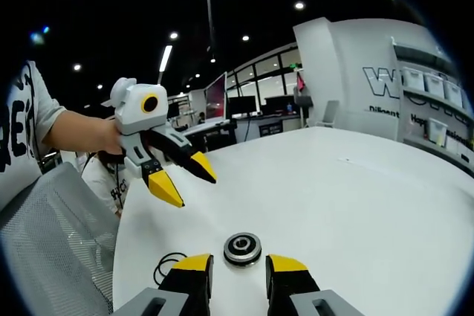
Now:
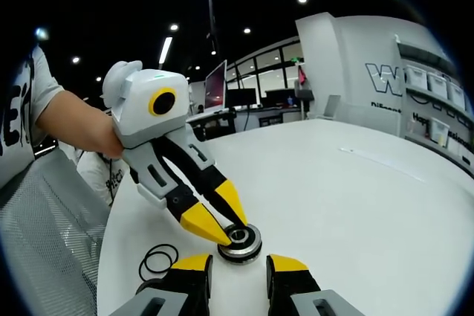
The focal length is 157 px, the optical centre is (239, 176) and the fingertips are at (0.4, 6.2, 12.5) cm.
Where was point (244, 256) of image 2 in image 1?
[246, 260]
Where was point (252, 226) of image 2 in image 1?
[254, 235]
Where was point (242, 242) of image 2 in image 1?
[244, 249]
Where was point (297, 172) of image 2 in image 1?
[295, 182]
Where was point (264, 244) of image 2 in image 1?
[264, 248]
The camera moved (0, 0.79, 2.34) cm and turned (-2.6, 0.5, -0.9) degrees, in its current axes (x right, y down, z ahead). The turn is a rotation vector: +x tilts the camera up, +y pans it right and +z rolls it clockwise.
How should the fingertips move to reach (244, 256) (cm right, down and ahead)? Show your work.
Same point in image 1: (246, 260)
Lens distortion: small
Without the rotation = (246, 260) rotated by (2.6, -0.5, 0.9) degrees = (243, 251)
Shift in y = 251 − 256 = -5 px, too small to triangulate
Estimated depth ≈ 12.5 cm
Right of the camera ≈ 0.5 cm
Down from the camera ≈ 6.9 cm
Offset = (right, down, depth) − fingertips = (0.5, 6.9, 12.5) − (0.4, 6.2, 12.5) = (0.1, 0.7, 0.0) cm
Is that point where the fingertips would close? yes
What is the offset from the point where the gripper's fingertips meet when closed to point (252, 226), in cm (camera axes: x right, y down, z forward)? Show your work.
Same point in image 1: (254, 235)
Lens distortion: small
Without the rotation = (254, 235) rotated by (2.6, -0.5, 0.9) degrees = (252, 227)
Shift in y = 227 − 226 = 1 px, too small to triangulate
Estimated depth ≈ 15.1 cm
Right of the camera ≈ 1.3 cm
Down from the camera ≈ 5.0 cm
Offset = (right, down, depth) − fingertips = (1.3, 5.0, 15.1) − (0.4, 6.2, 12.5) = (0.9, -1.2, 2.6) cm
Is that point where the fingertips would close? no
